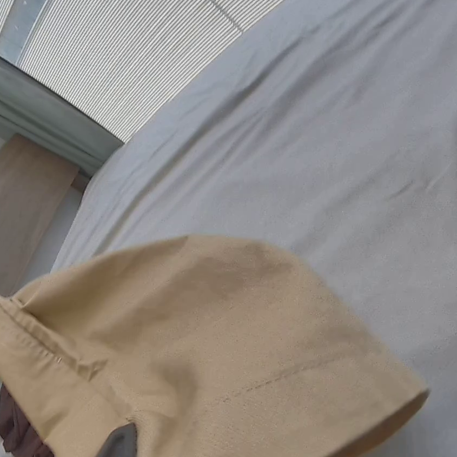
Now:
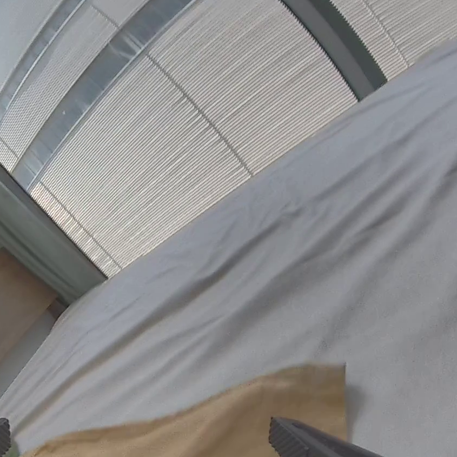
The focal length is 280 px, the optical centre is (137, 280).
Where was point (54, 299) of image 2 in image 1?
[77, 173]
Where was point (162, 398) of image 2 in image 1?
[237, 162]
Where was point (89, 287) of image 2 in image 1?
[108, 154]
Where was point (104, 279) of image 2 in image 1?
[120, 145]
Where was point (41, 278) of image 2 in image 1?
[61, 154]
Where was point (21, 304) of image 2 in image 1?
[48, 181]
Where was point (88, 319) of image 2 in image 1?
[124, 169]
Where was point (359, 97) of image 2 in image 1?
out of view
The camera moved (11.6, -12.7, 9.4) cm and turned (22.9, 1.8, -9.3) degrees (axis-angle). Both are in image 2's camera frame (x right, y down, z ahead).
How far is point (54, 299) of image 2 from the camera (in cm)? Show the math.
In image 1: (77, 173)
Lens distortion: too large to triangulate
Depth by eye ≈ 142.2 cm
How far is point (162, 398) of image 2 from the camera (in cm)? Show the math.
In image 1: (237, 162)
Lens distortion: too large to triangulate
Depth by eye ≈ 31.8 cm
